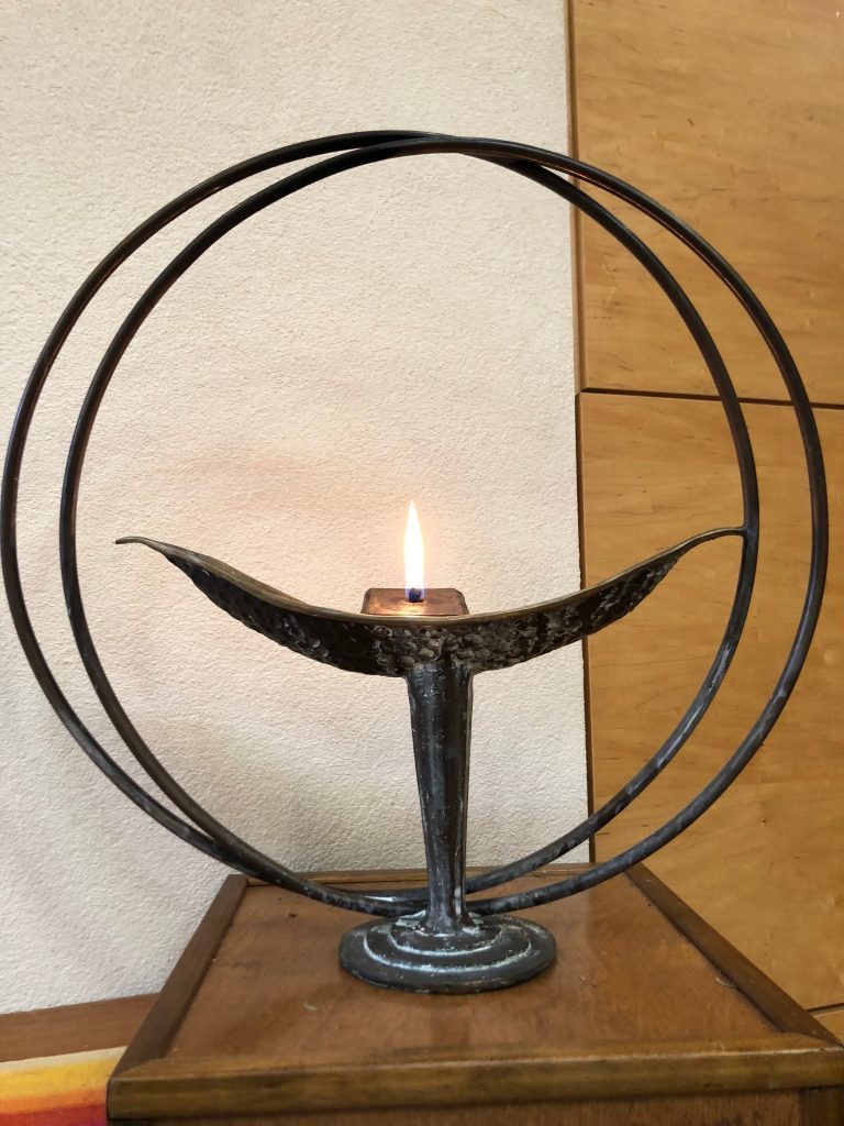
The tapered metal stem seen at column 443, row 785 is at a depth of 66.2 centimetres.
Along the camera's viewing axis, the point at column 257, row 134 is 87.8 centimetres out.
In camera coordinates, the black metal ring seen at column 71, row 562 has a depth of 68.1 centimetres.
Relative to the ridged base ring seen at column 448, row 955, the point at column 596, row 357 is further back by 28.0 centimetres.
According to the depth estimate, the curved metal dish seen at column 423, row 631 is 62.4 centimetres from the camera.
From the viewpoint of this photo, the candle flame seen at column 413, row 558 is 67.8 centimetres away.
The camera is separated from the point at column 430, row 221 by 91.2 centimetres.
